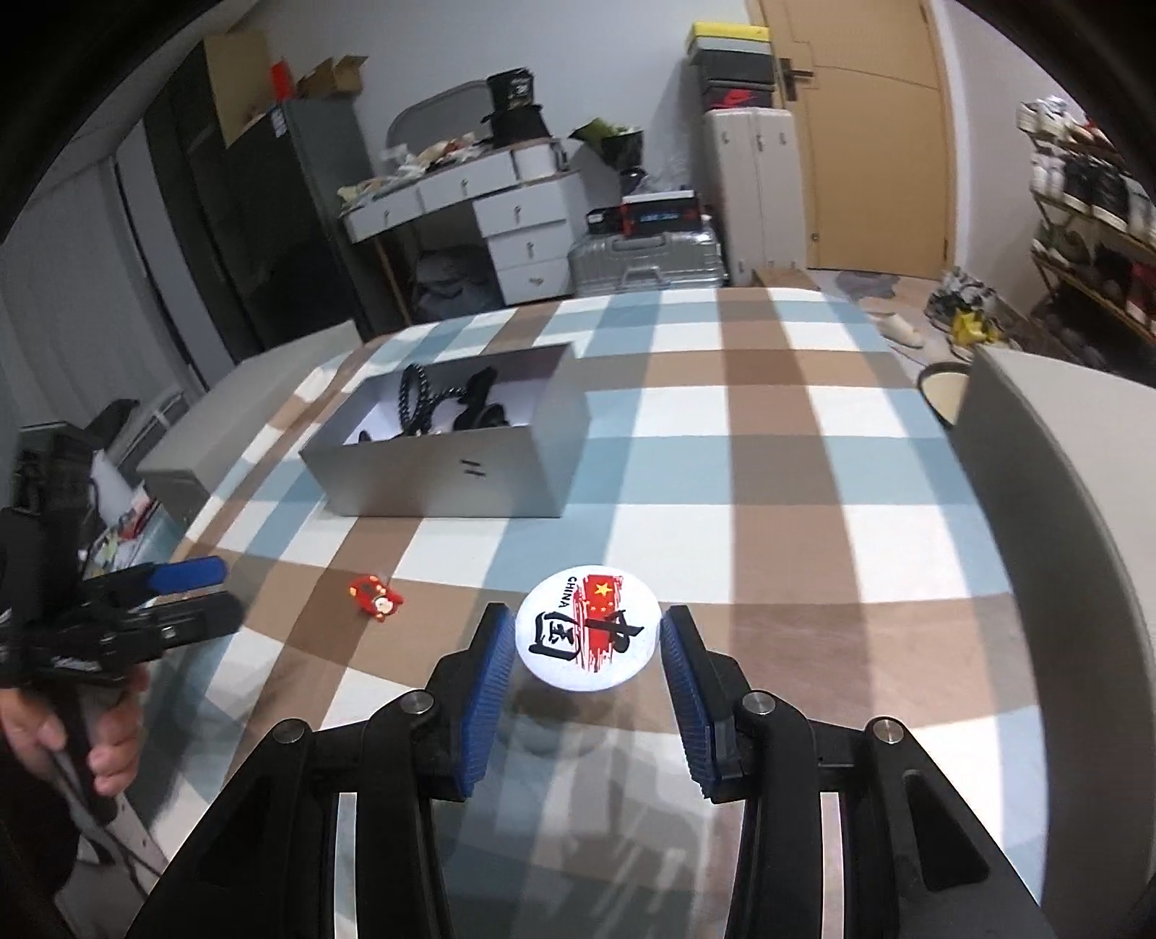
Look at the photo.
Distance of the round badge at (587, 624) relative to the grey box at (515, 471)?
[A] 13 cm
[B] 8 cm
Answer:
A
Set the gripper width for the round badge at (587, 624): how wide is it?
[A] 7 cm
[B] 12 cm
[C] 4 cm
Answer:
C
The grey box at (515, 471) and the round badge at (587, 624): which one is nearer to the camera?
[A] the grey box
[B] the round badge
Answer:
B
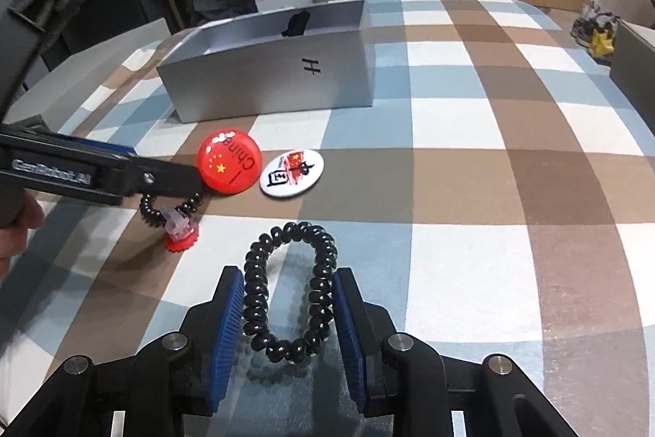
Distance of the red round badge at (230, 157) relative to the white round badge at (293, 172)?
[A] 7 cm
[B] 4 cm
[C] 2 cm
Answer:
B
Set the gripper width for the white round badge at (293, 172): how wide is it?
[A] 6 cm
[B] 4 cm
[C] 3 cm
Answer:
B
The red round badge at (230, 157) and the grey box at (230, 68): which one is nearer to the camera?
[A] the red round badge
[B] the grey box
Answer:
A
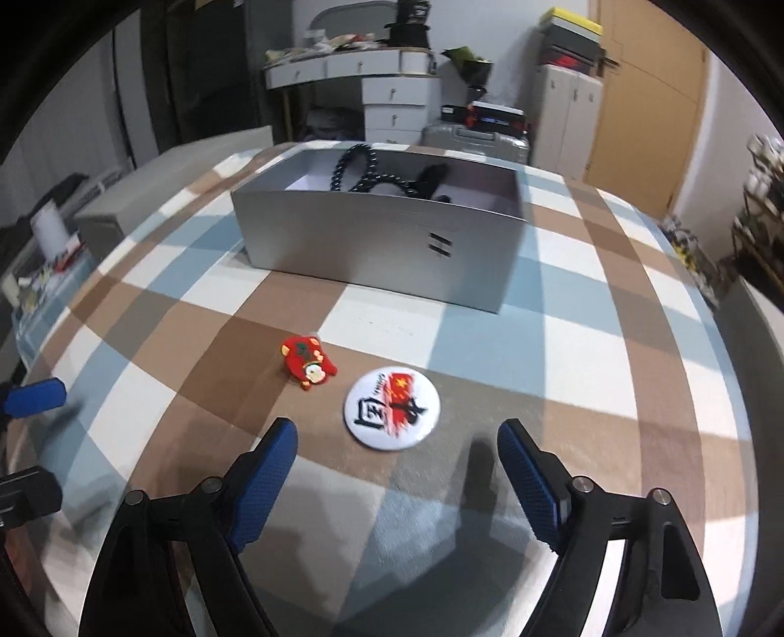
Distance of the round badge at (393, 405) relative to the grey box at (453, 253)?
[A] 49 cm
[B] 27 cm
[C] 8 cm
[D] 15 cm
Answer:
C
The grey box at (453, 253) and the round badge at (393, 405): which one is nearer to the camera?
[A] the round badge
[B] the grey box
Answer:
A
